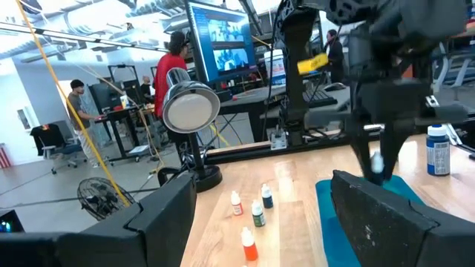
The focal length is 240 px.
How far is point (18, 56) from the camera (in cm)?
457.3
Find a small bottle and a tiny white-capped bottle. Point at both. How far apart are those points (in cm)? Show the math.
Small bottle: pixel (257, 213), depth ≈ 42.5 cm
Tiny white-capped bottle: pixel (236, 203), depth ≈ 49.0 cm
Difference in the image plane ≈ 3.9 cm
Depth difference = 49.0 - 42.5 = 6.5 cm
Straight-line distance = √(difference in the image plane² + depth difference²) = √(3.9² + 6.5²) = 7.6 cm
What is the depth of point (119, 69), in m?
4.704
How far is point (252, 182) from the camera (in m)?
0.613
